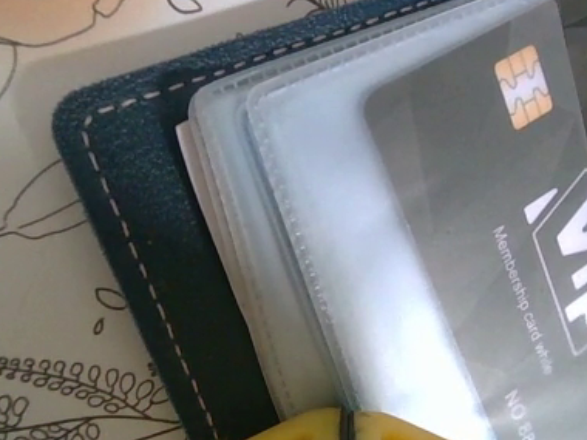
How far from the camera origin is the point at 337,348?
85mm

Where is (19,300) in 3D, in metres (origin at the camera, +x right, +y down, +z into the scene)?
(-0.034, 0.010, 0.077)

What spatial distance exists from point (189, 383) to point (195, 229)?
21 mm

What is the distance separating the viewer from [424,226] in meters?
0.087

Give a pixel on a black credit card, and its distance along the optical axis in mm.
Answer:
[561, 236], 97 mm

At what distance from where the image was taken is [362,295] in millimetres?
85

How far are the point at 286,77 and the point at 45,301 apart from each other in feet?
0.138

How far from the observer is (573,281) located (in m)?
0.099

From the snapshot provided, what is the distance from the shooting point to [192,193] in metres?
0.079

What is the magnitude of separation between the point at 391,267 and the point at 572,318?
0.124 ft

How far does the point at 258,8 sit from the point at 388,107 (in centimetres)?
2.3

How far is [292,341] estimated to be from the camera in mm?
84

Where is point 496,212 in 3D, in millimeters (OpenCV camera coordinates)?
(32, -1, 92)

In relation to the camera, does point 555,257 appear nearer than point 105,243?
No

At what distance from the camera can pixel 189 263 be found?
0.080m

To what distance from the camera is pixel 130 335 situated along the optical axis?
83mm
